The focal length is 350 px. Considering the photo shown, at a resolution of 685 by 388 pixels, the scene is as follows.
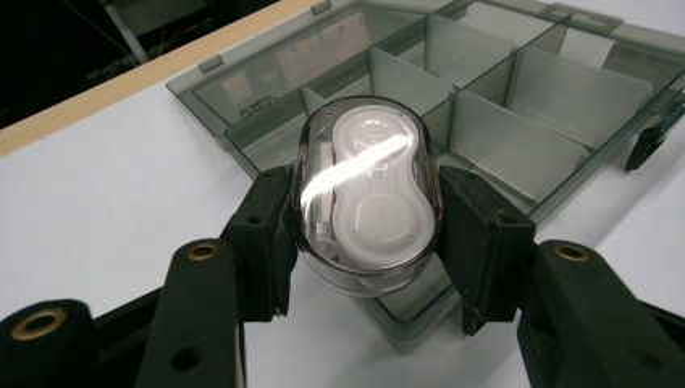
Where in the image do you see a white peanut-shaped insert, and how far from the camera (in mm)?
(367,198), 86 mm

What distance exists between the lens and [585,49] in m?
0.197

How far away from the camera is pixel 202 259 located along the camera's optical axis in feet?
0.223

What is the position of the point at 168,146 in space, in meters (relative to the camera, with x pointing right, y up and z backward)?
(-0.121, 0.033, -0.244)

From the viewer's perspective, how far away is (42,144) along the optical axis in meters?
0.266

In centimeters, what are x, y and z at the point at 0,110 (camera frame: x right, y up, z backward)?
(-101.3, 24.7, -103.4)

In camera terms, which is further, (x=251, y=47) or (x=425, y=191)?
(x=251, y=47)

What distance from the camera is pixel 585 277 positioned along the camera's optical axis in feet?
0.206

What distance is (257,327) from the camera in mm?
151

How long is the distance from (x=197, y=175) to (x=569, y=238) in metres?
0.205

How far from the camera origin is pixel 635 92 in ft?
0.487

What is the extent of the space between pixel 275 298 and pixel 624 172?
0.184 m

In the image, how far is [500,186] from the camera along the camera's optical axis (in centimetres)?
17.6

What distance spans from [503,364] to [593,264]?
3.12 inches

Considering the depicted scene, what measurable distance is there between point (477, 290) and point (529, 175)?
102mm

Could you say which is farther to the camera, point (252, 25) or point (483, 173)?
point (252, 25)

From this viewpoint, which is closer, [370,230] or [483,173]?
[370,230]

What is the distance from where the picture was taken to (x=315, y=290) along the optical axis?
158 mm
